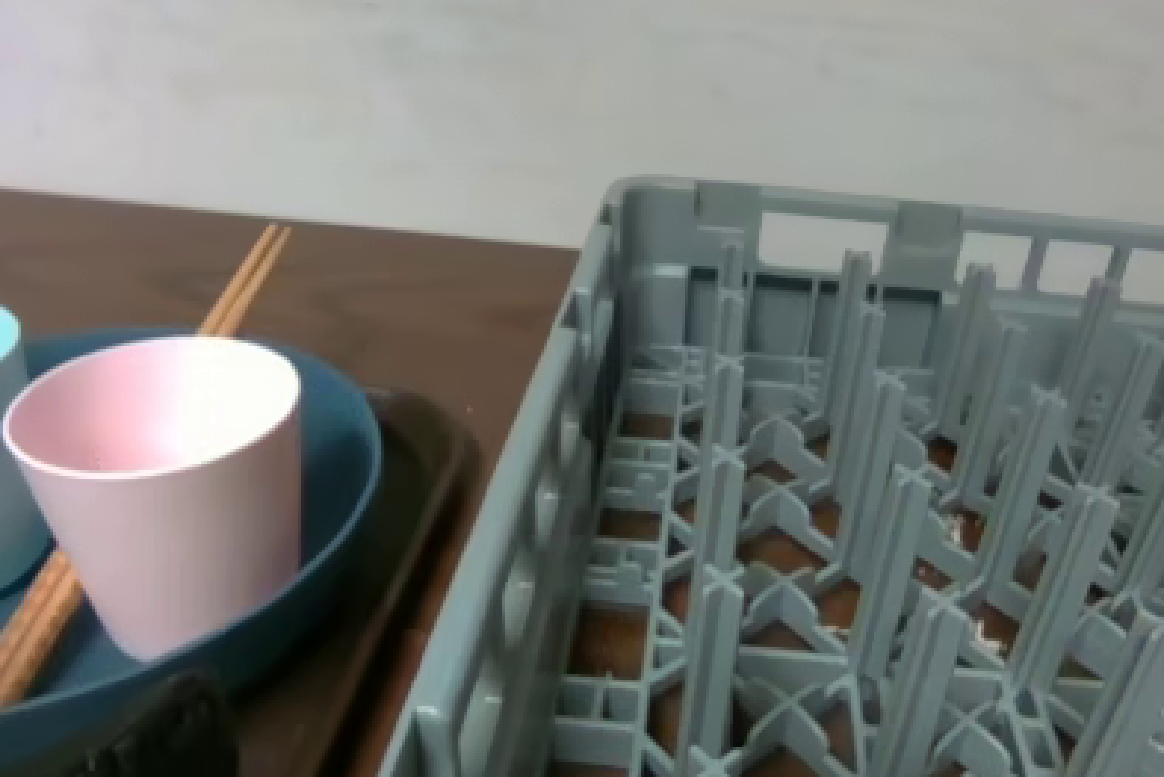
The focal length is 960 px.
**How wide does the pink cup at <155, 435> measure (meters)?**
0.072 m.

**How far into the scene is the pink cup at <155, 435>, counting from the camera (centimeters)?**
30.6 cm.

